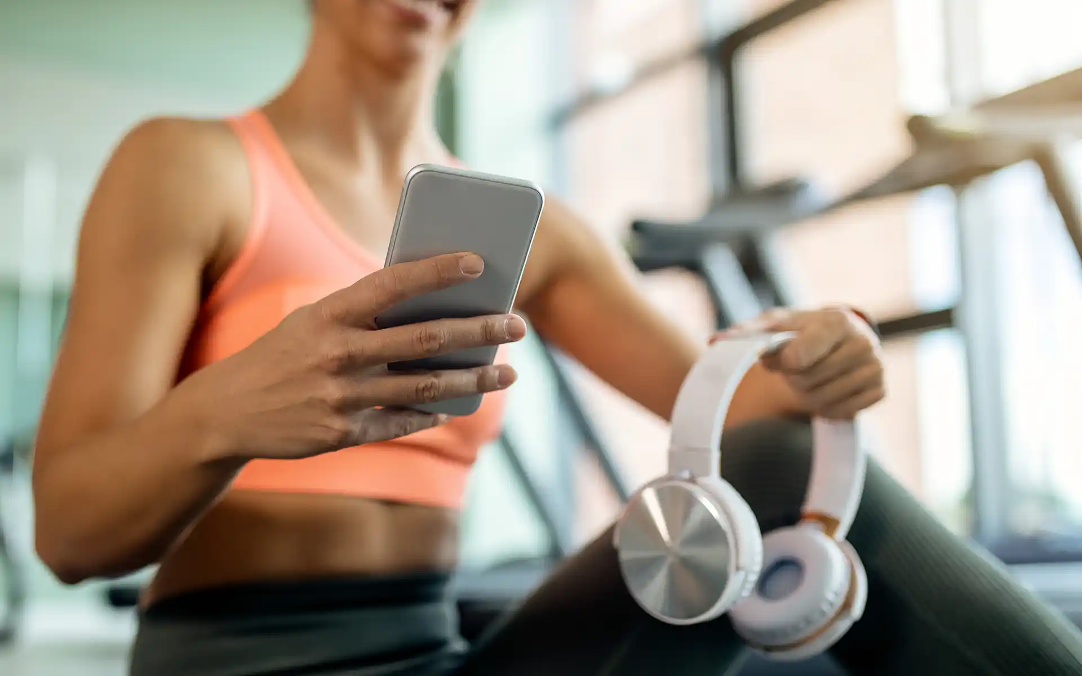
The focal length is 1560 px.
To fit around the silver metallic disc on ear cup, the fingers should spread 3.1in.
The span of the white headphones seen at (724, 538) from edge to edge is 6.6in.
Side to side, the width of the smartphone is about 2.6in.
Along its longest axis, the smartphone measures 4.7in.
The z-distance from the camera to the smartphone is 30.1in.
